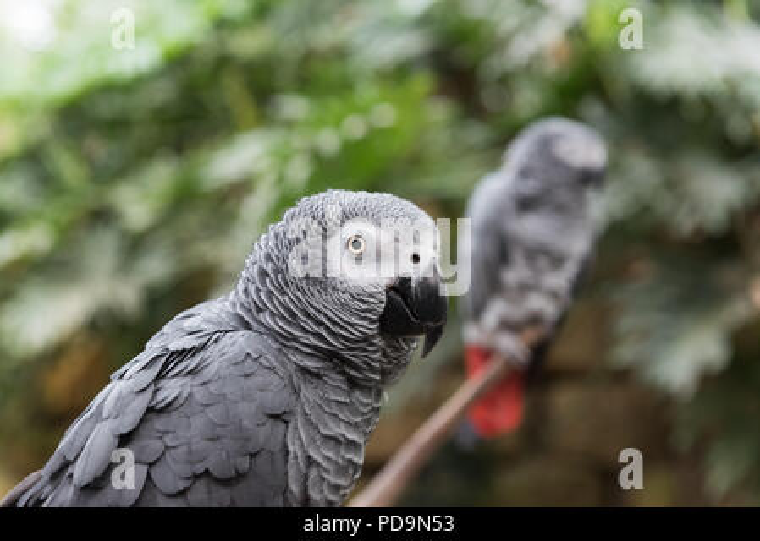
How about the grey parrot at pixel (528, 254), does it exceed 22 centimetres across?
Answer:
no
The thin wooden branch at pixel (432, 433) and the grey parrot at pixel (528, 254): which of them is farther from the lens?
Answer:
the grey parrot
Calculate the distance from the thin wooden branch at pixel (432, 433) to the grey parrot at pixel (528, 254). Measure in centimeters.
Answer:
approximately 30.7 centimetres
